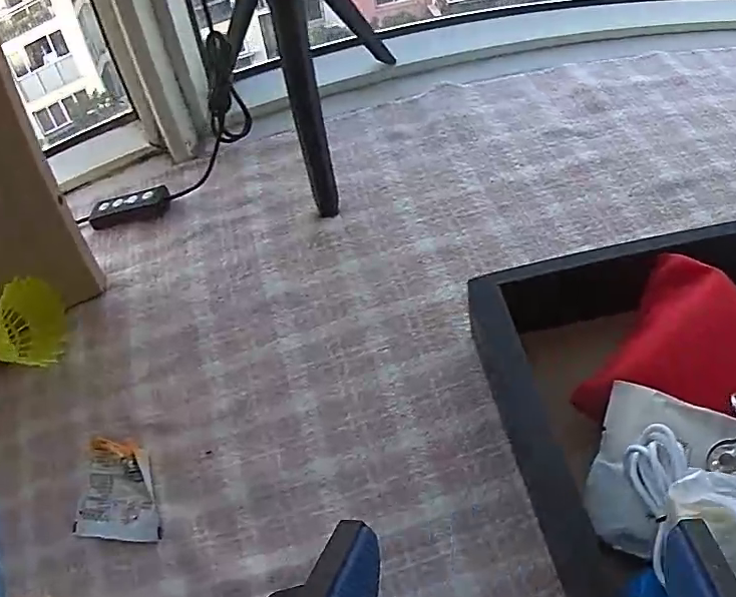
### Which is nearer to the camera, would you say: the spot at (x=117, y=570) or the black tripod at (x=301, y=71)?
The spot at (x=117, y=570)

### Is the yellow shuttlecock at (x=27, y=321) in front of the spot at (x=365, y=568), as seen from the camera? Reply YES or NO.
NO

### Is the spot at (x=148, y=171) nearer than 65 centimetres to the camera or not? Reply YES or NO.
YES

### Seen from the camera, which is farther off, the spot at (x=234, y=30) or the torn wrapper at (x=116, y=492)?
The spot at (x=234, y=30)

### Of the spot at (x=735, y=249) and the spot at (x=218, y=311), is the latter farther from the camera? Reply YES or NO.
YES

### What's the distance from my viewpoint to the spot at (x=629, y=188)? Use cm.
38.8 centimetres

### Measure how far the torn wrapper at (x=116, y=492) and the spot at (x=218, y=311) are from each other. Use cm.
12.5 centimetres

